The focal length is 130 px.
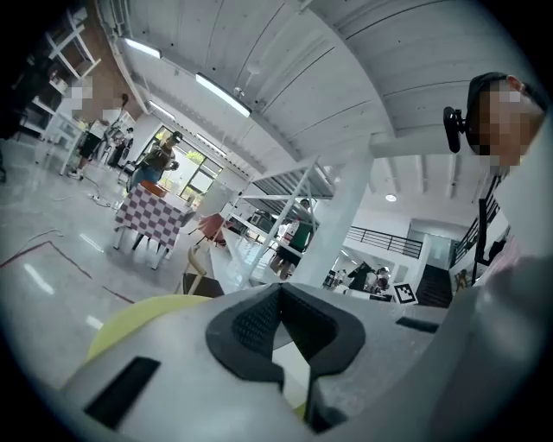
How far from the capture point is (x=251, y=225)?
160.9 cm

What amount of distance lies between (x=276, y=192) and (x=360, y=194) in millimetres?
1728

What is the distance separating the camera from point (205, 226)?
2.81 m

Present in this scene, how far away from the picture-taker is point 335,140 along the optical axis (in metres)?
1.98

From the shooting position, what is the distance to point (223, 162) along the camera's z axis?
506.8cm

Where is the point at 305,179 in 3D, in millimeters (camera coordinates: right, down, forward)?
(264, -393, 1244)

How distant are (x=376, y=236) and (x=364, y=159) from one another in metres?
6.39

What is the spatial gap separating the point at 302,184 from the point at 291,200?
205 mm

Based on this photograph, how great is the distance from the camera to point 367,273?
78.58 inches

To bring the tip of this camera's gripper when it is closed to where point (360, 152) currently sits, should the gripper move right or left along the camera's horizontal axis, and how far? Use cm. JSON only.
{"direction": "right", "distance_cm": 109.5}

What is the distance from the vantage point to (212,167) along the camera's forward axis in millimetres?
5064

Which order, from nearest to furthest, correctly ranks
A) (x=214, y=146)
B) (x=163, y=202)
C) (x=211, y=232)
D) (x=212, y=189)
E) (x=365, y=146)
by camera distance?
(x=163, y=202) → (x=365, y=146) → (x=211, y=232) → (x=214, y=146) → (x=212, y=189)

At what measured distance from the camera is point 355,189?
1.34 metres

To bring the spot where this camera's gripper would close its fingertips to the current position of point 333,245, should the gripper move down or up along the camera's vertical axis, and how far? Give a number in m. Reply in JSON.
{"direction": "down", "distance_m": 0.211}

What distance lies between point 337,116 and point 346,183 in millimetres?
1123

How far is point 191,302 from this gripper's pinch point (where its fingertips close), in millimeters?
432

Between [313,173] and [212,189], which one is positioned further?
[212,189]

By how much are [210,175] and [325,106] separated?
5.09 metres

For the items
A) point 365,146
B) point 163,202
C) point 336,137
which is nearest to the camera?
point 163,202

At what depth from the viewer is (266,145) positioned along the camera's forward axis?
3217mm

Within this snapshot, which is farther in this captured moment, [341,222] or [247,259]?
[247,259]

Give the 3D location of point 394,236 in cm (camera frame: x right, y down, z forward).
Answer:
(579.4, 87.5, 523.9)

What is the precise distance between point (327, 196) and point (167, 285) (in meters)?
2.30

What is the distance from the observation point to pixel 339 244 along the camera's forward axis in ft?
4.27

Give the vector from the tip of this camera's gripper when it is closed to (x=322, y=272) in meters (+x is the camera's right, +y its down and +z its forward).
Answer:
(0.437, 0.483, 1.119)

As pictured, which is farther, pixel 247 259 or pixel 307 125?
pixel 307 125

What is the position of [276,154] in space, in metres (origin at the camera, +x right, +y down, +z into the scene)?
(-0.073, -1.823, 3.390)
